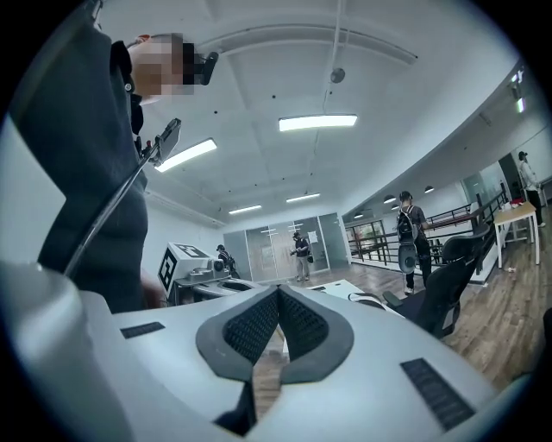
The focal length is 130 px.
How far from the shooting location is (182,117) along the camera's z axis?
5.501 ft

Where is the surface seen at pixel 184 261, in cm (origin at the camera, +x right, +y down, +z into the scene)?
(-14.3, 5.9, 16.7)

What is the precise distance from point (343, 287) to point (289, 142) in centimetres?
314.7

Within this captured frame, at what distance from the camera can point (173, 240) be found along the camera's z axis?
329.9cm

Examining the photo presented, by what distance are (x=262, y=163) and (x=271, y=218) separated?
247.6 cm

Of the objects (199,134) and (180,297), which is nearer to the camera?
(180,297)

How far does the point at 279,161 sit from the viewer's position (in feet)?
11.546

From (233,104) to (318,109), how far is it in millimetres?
1627

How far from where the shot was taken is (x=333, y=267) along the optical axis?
187.78 inches

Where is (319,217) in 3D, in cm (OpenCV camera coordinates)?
(163.9, -18.9, 517.8)

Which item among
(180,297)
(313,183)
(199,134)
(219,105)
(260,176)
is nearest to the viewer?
(180,297)

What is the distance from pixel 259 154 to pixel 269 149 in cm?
29.4

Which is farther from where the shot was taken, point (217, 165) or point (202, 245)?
point (202, 245)

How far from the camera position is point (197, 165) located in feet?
9.808

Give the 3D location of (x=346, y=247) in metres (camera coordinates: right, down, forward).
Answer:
(2.655, 1.013, 4.801)

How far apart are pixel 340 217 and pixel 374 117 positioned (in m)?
3.678

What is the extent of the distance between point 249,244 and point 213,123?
14.578 ft

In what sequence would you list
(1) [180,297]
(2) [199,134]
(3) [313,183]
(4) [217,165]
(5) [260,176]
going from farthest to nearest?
(3) [313,183]
(5) [260,176]
(4) [217,165]
(2) [199,134]
(1) [180,297]

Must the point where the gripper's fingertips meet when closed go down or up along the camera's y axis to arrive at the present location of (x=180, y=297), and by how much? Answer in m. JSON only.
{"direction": "down", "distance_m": 0.061}

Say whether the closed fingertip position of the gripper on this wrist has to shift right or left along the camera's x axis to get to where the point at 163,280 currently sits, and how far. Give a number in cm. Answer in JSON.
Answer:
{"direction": "left", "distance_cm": 18.8}

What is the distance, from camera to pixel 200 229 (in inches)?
179.01

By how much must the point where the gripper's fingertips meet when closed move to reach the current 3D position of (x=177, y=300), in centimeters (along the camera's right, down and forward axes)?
(-14.5, 6.5, 4.1)

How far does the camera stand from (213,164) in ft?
10.285

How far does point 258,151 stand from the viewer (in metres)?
3.038

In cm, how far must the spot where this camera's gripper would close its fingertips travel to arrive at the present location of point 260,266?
544.2

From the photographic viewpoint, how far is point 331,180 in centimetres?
481.7

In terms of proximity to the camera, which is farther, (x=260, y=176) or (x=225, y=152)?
(x=260, y=176)
